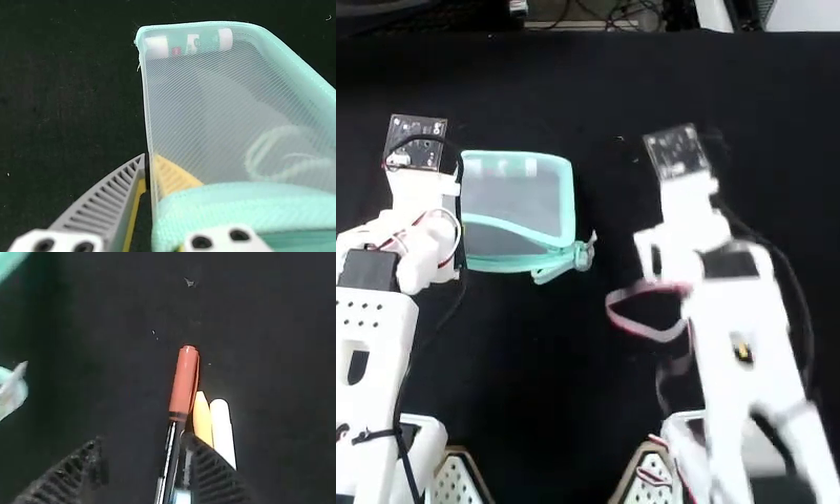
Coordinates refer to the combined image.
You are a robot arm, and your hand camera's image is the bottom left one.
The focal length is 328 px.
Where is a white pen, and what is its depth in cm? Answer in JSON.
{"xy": [221, 427], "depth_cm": 20.0}
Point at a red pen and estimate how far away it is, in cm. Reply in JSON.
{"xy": [183, 390], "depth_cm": 19.8}
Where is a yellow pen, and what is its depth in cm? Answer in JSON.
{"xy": [201, 420], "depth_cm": 20.1}
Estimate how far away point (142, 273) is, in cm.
21.2
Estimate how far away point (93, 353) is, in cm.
20.5
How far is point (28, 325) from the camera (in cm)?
20.3
